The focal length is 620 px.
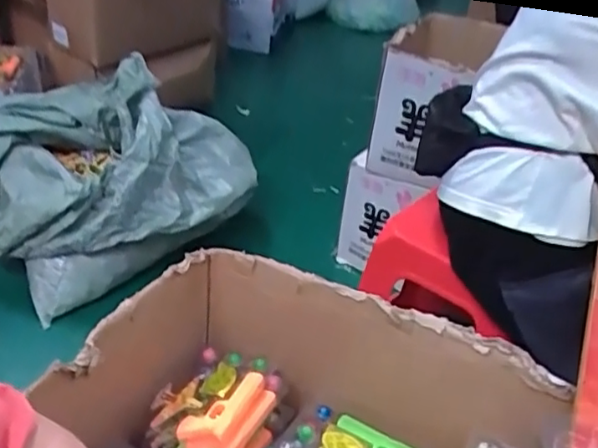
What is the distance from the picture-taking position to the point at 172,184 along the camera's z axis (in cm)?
150.8

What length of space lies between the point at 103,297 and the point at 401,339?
951 millimetres

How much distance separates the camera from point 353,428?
32.20 inches

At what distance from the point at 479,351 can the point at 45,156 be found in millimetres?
1218

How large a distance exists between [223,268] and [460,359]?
319 mm

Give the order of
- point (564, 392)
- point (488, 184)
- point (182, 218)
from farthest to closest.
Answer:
point (182, 218), point (488, 184), point (564, 392)

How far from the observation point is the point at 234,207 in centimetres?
159.7

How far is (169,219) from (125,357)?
0.790 m

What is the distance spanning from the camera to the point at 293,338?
83.8 centimetres

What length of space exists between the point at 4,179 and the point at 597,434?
4.910ft

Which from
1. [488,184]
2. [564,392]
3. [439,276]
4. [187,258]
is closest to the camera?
[564,392]

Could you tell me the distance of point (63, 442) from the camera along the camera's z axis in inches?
15.41

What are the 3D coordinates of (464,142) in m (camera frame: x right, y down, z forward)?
(0.242, -0.119, 0.916)

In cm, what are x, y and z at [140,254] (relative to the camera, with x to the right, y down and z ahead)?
(-38.3, 7.4, 149.0)

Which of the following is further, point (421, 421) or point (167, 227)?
point (167, 227)

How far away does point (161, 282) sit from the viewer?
2.458 feet

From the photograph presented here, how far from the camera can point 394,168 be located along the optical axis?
1.499 meters

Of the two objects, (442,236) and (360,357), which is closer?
(360,357)

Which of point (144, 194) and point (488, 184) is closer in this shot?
point (488, 184)

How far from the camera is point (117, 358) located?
0.740 meters

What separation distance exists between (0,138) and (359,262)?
38.85 inches

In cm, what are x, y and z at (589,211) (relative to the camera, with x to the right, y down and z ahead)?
(38.1, -1.6, 82.8)

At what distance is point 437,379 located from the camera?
0.760 metres
